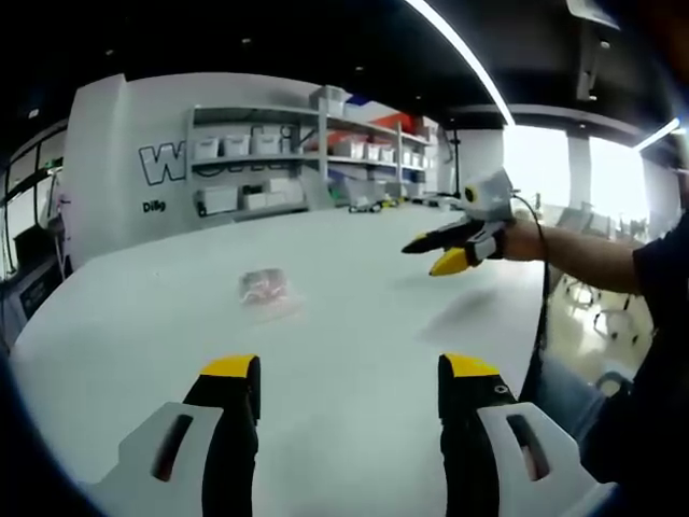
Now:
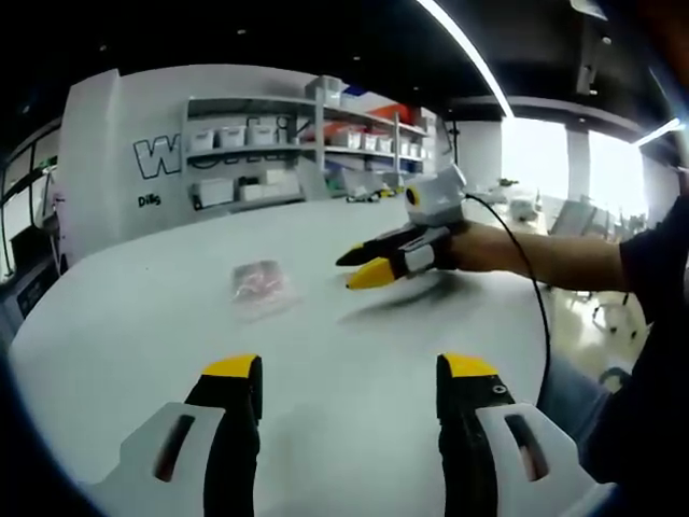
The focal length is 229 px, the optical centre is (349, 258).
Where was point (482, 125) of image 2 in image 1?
[483, 133]
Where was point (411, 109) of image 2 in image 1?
[413, 118]
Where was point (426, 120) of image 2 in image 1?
[429, 129]
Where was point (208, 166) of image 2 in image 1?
[212, 174]
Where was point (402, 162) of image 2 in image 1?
[404, 171]
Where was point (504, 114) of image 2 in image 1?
[505, 122]
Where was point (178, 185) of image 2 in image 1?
[183, 192]
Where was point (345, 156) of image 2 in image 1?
[347, 166]
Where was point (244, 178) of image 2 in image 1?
[248, 186]
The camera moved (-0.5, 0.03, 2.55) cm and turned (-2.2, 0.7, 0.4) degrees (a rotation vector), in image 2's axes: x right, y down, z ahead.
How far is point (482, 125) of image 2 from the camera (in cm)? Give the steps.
Same point in image 1: (483, 133)
Lens distortion: too large to triangulate
Depth ≈ 373.0 cm
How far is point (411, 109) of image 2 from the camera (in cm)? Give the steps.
Same point in image 1: (413, 118)
Lens distortion: too large to triangulate
Depth ≈ 366.3 cm
